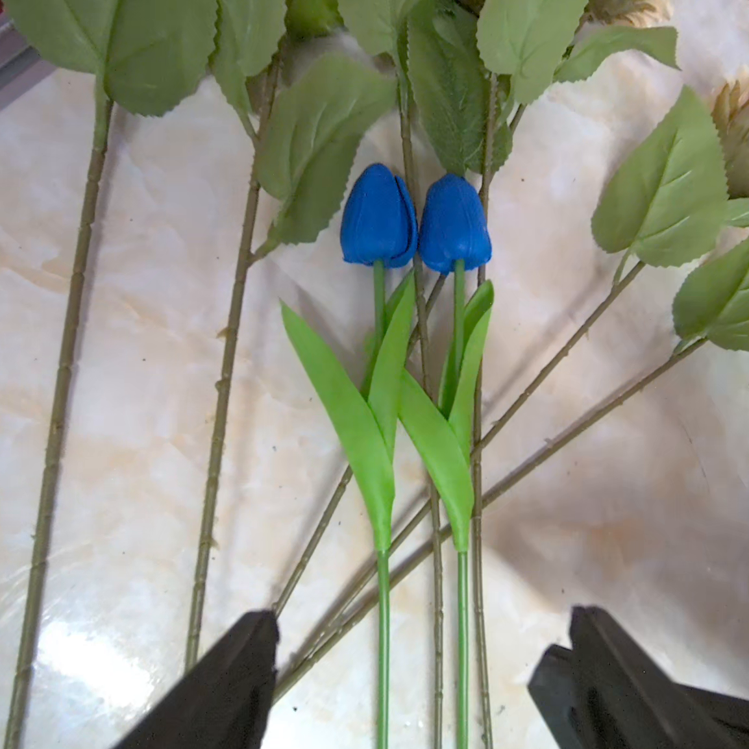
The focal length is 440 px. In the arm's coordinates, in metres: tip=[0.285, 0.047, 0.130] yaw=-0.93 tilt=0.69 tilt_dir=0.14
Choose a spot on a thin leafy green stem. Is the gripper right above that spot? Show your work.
Thin leafy green stem: at (28, 644)
Going straight down, the gripper lands at: (328, 531)
Gap right in the picture ≈ -0.110 m
Gap up in the picture ≈ -0.030 m
Picture right, in the arm's axes = (cos(yaw), sin(yaw)) = (cos(-0.93), sin(-0.93)) = (0.598, -0.802)
Picture up, in the arm's axes = (-sin(yaw), cos(yaw)) = (0.802, 0.598)
Move = gap right · picture right + gap up · picture up = -0.110 · (0.598, -0.802) + (-0.030) · (0.802, 0.598) = (-0.090, 0.070) m
Target = tip + move = (0.285, 0.047) + (-0.090, 0.070) = (0.195, 0.117) m
Length of the move = √((-0.090)² + 0.070²) = 0.114 m
Lined up (within 0.02 m)? 0.114 ≥ 0.02, so no
